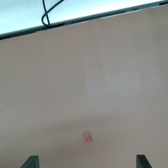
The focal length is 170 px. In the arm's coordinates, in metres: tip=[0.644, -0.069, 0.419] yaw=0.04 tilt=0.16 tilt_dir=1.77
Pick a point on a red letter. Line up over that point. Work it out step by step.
Red letter: at (87, 138)
Going straight down, the gripper lands at: (98, 119)
Offset right in the image ≈ -0.039 m
Offset up in the image ≈ -0.068 m
Image right, in the arm's axes = (cos(yaw), sin(yaw)) = (cos(0.04), sin(0.04)) = (0.999, 0.040)
Image up, in the arm's axes = (-sin(yaw), cos(yaw)) = (-0.040, 0.999)
Move = offset right * image right + offset up * image up = -0.039 * (0.999, 0.040) + (-0.068) * (-0.040, 0.999) = (-0.036, -0.069) m
Target = tip + move = (0.644, -0.069) + (-0.036, -0.069) = (0.608, -0.138) m
Distance to move = sqrt((-0.036)^2 + (-0.069)^2) = 0.078 m
Lined up to begin with (within 0.02 m)? 0.078 >= 0.02, so no
